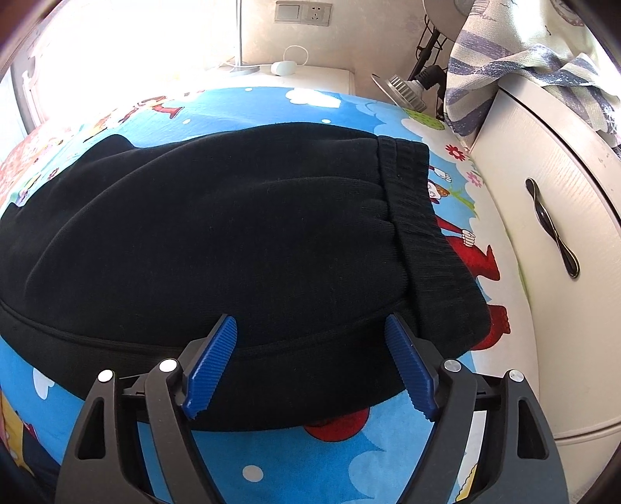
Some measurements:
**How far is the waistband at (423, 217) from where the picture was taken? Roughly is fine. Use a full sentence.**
Measured from the camera, the waistband at (423, 217) is 15 cm away.

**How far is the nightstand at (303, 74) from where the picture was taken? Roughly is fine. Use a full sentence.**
Measured from the camera, the nightstand at (303, 74) is 53 cm away.

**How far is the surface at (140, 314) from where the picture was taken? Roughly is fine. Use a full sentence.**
Measured from the camera, the surface at (140, 314) is 11 cm away.

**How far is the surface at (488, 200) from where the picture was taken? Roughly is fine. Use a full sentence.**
Measured from the camera, the surface at (488, 200) is 25 cm away.

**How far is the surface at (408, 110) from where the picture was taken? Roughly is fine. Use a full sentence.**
Measured from the camera, the surface at (408, 110) is 37 cm away.

